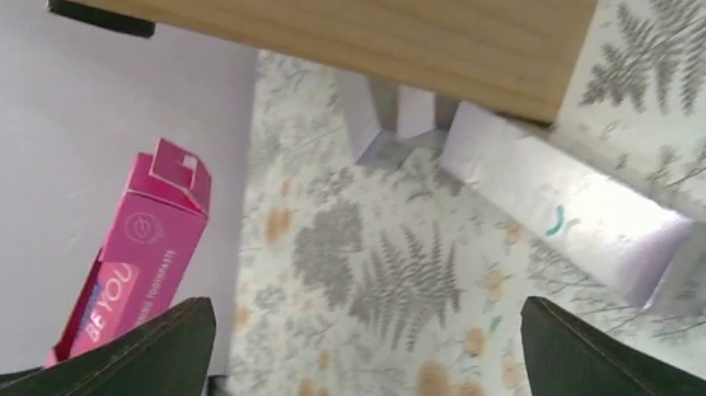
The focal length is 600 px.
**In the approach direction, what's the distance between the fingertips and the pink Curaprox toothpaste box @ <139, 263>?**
Approximately 0.062 m

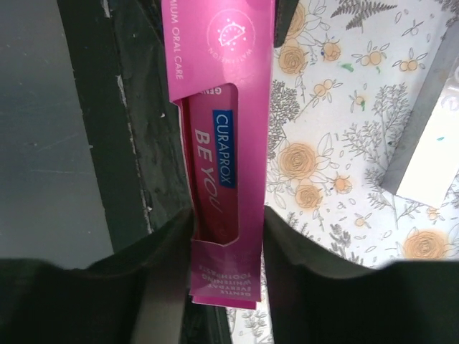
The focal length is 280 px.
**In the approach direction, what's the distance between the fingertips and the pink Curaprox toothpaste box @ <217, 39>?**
Approximately 0.010 m

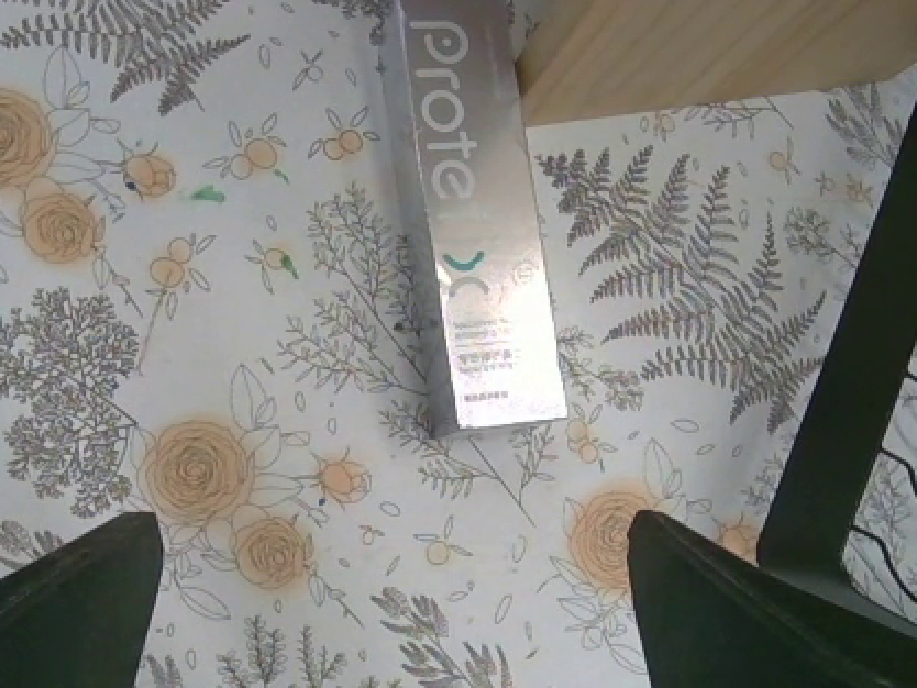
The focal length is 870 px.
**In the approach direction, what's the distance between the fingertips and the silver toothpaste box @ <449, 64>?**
Approximately 0.228 m

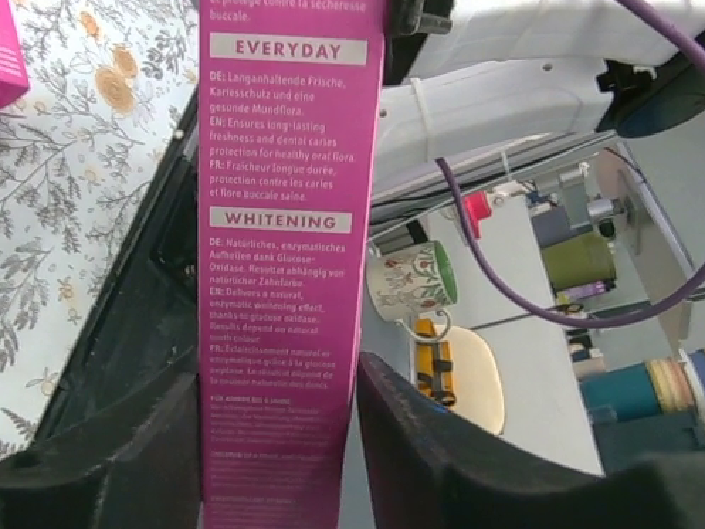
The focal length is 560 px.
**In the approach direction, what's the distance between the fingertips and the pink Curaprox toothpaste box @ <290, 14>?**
Approximately 0.016 m

